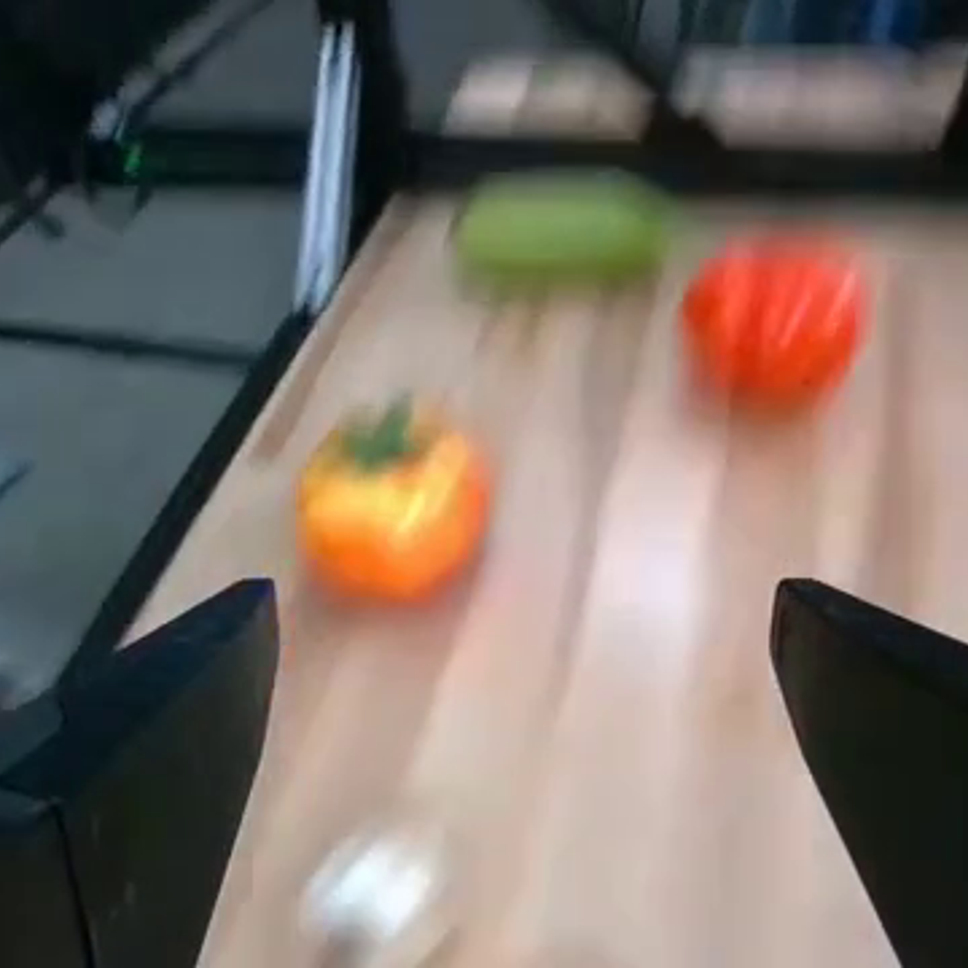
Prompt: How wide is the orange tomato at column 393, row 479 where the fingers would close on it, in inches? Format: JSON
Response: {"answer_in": 2.9}

